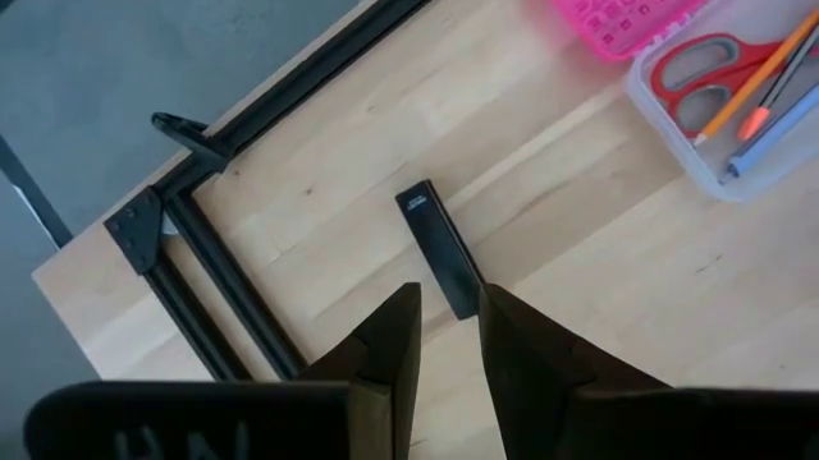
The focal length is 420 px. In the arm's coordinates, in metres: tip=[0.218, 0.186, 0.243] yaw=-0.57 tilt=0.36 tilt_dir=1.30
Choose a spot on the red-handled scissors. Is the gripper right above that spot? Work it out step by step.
Red-handled scissors: at (721, 78)
Going straight down, the gripper lands at: (458, 255)
Offset right in the picture ≈ 0.209 m
Offset up in the picture ≈ 0.140 m
Picture right, in the arm's axes = (cos(yaw), sin(yaw)) = (cos(-0.57), sin(-0.57)) = (0.842, -0.540)
Picture up, in the arm's axes = (-sin(yaw), cos(yaw)) = (0.540, 0.842)
Move = offset right * picture right + offset up * picture up = 0.209 * (0.842, -0.540) + 0.140 * (0.540, 0.842) = (0.252, 0.005) m
Target = tip + move = (0.218, 0.186) + (0.252, 0.005) = (0.470, 0.191) m
Distance to move = sqrt(0.252^2 + 0.005^2) = 0.252 m
Lined up (within 0.02 m)? 0.252 >= 0.02, so no
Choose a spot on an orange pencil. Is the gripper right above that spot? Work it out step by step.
Orange pencil: at (788, 45)
Going straight down, the gripper lands at: (458, 255)
Offset right in the picture ≈ 0.254 m
Offset up in the picture ≈ 0.162 m
Picture right, in the arm's axes = (cos(yaw), sin(yaw)) = (cos(-0.57), sin(-0.57)) = (0.842, -0.540)
Picture up, in the arm's axes = (-sin(yaw), cos(yaw)) = (0.540, 0.842)
Move = offset right * picture right + offset up * picture up = 0.254 * (0.842, -0.540) + 0.162 * (0.540, 0.842) = (0.301, -0.001) m
Target = tip + move = (0.218, 0.186) + (0.301, -0.001) = (0.519, 0.185) m
Distance to move = sqrt(0.301^2 + (-0.001)^2) = 0.301 m
Lined up (within 0.02 m)? 0.301 >= 0.02, so no
